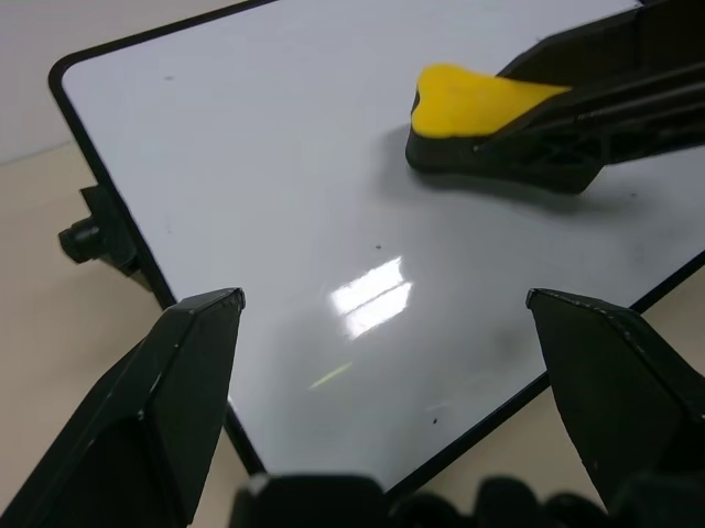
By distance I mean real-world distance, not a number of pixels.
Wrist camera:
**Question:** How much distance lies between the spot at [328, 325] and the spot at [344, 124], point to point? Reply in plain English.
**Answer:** Measured in 3D, the distance from the spot at [328, 325] to the spot at [344, 124] is 8.0 cm.

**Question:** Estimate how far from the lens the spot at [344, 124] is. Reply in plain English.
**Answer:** The range from the camera to the spot at [344, 124] is 16.7 cm.

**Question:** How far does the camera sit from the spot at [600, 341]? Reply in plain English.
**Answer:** The z-distance from the camera to the spot at [600, 341] is 7.8 cm.

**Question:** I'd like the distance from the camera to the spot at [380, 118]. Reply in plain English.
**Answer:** The range from the camera to the spot at [380, 118] is 17.1 cm.

